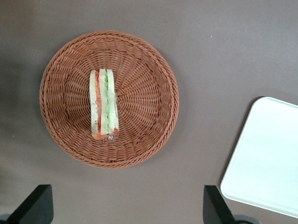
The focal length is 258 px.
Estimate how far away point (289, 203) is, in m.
0.637
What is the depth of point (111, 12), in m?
0.554
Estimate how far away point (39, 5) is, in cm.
55.5
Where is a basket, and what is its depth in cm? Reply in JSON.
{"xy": [147, 76], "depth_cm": 56.6}
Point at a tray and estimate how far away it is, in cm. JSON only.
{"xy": [296, 163], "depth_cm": 61.4}
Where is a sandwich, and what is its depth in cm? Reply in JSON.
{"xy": [104, 105], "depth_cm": 50.7}
